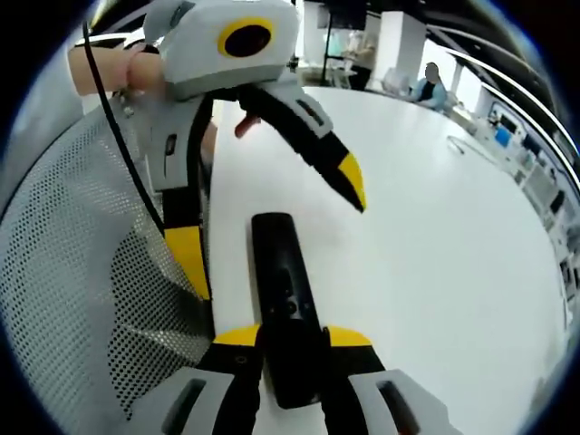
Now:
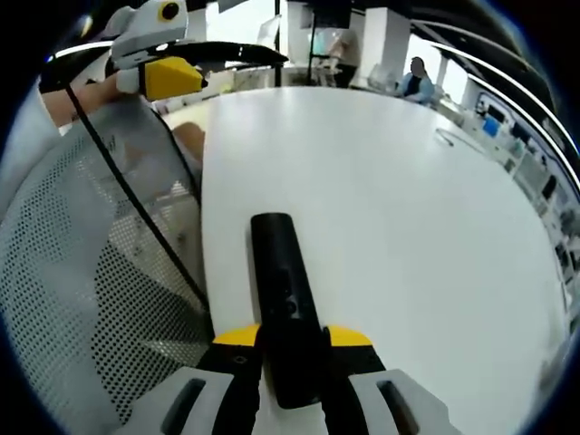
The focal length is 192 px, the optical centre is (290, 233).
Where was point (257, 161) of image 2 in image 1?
[266, 160]
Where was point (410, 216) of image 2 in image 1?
[416, 223]
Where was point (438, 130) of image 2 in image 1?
[449, 137]
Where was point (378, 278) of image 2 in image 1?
[378, 284]
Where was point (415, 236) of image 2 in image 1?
[419, 243]
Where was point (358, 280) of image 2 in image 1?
[358, 285]
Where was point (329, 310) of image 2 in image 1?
[329, 310]
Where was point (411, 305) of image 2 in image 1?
[410, 314]
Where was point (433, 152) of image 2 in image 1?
[444, 160]
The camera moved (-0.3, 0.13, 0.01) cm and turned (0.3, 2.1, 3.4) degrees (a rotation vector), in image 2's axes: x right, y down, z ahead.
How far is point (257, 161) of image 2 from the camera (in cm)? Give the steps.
Match in image 1: (266, 160)
Lens distortion: small
Without the rotation = (266, 160) rotated by (-0.3, -2.1, -3.4) degrees = (255, 163)
Parallax in x = 255 - 257 = -2 px, too small to triangulate
Estimated depth ≈ 23.5 cm
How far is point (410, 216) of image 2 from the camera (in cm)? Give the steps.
Match in image 1: (416, 223)
Lens distortion: too large to triangulate
Estimated depth ≈ 18.8 cm
